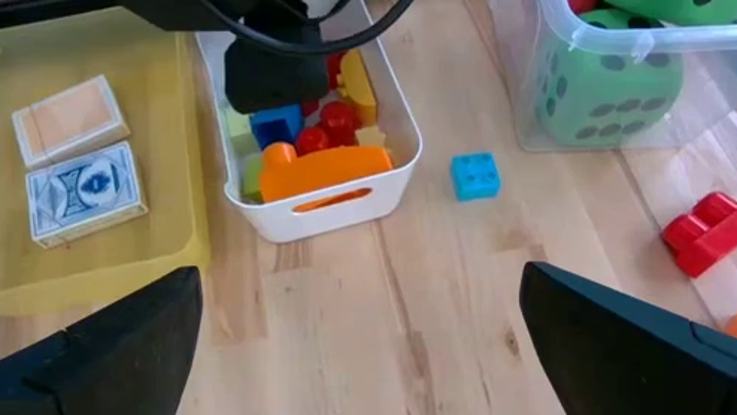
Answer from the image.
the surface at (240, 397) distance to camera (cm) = 33.4
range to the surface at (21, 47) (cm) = 42.2
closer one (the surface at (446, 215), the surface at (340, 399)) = surface at (340, 399)
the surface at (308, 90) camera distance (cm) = 28.2
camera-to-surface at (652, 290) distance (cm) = 37.4
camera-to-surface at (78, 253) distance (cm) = 37.7
